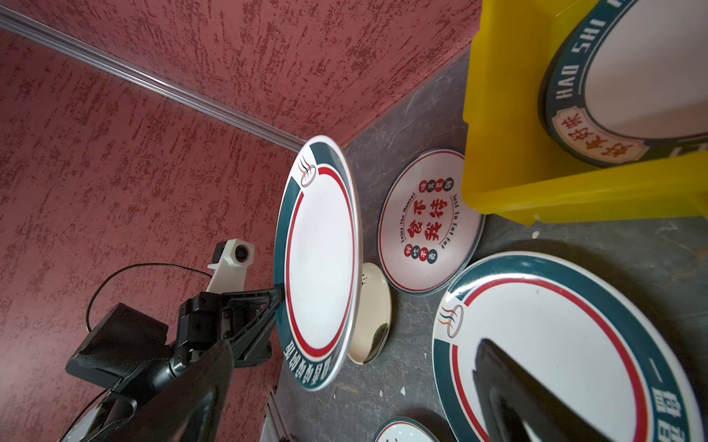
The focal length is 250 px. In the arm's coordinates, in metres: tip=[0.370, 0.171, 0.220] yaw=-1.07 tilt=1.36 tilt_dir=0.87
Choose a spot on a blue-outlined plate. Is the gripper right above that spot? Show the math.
Blue-outlined plate: pixel (318, 234)
Going straight down, the gripper lands at: (592, 385)
Error right in the image ≈ -0.077 m
Error up in the image ≈ 0.106 m
Image right, in the arm's axes = (cos(yaw), sin(yaw)) = (cos(-1.07), sin(-1.07)) = (0.480, -0.877)
Image up, in the arm's axes = (-sin(yaw), cos(yaw)) = (0.877, 0.480)
Move = error right × image right + error up × image up = -0.077 × (0.480, -0.877) + 0.106 × (0.877, 0.480) = (0.056, 0.118) m
Goal = tip + move = (0.370, 0.171) + (0.056, 0.118) = (0.426, 0.289) m
Distance to move = √(0.056² + 0.118²) = 0.131 m
Lined up (within 0.02 m)? 0.131 ≥ 0.02, so no
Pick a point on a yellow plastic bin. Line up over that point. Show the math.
Yellow plastic bin: pixel (522, 39)
Going straight down, the gripper lands at: (592, 385)
Error right in the image ≈ 0.104 m, ignoring height (the point only appears left of the landing spot because of the viewpoint)
Error up in the image ≈ 0.252 m
Image right, in the arm's axes = (cos(yaw), sin(yaw)) = (cos(-1.07), sin(-1.07)) = (0.480, -0.877)
Image up, in the arm's axes = (-sin(yaw), cos(yaw)) = (0.877, 0.480)
Move = error right × image right + error up × image up = 0.104 × (0.480, -0.877) + 0.252 × (0.877, 0.480) = (0.271, 0.030) m
Goal = tip + move = (0.370, 0.171) + (0.271, 0.030) = (0.641, 0.201) m
Distance to move = √(0.271² + 0.030²) = 0.273 m
Lined up already (within 0.02 m)? 0.273 ≥ 0.02, so no
